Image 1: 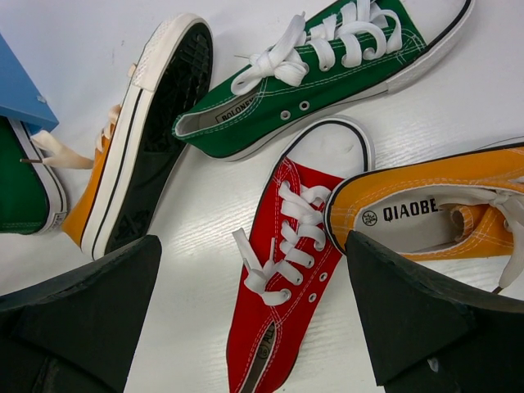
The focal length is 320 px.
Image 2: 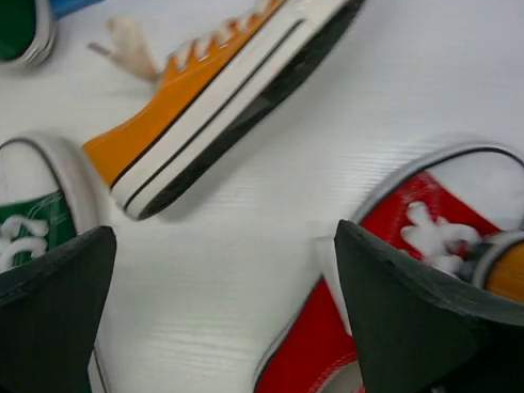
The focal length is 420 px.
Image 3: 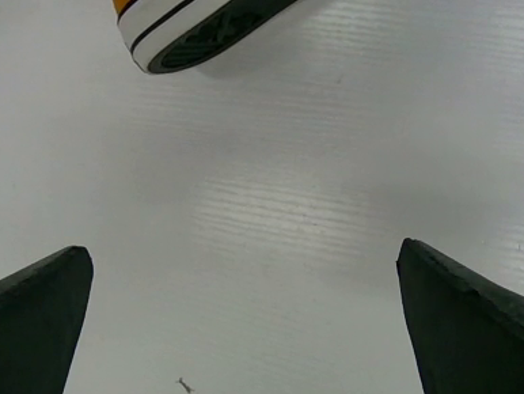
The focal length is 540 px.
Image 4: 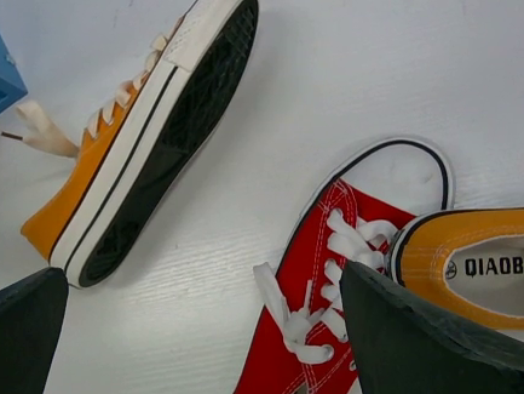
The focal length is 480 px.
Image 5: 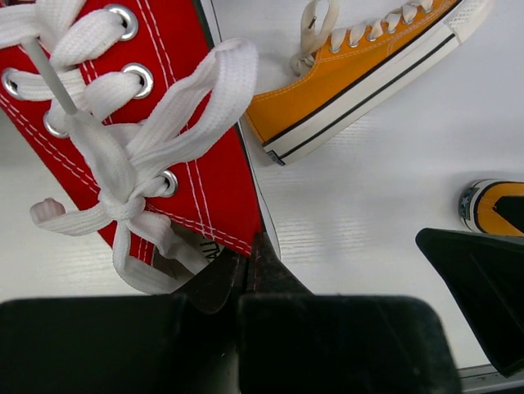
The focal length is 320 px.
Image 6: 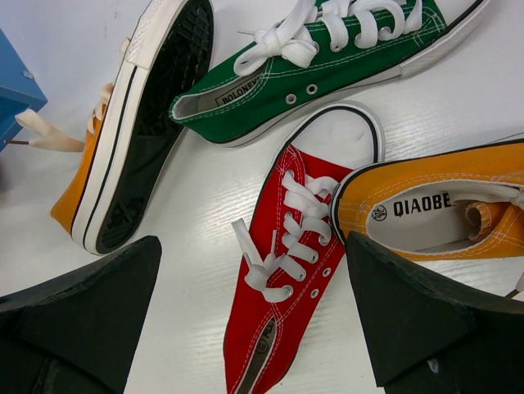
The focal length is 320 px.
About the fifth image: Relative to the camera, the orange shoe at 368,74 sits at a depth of 26.1 centimeters.
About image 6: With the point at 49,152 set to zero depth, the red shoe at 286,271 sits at -14.0 centimeters.
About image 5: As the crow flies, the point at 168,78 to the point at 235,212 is 5.7 centimeters.
